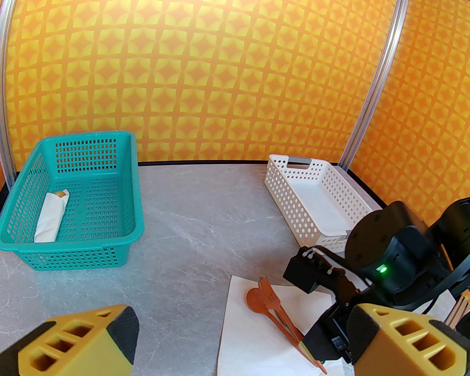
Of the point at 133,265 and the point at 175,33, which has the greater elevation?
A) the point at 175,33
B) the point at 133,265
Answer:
A
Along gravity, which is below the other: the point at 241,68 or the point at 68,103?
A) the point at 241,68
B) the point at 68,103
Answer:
B
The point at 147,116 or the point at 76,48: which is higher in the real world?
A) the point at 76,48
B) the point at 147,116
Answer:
A
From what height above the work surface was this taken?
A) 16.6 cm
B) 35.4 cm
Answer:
B
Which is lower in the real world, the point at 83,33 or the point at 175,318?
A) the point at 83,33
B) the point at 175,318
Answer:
B
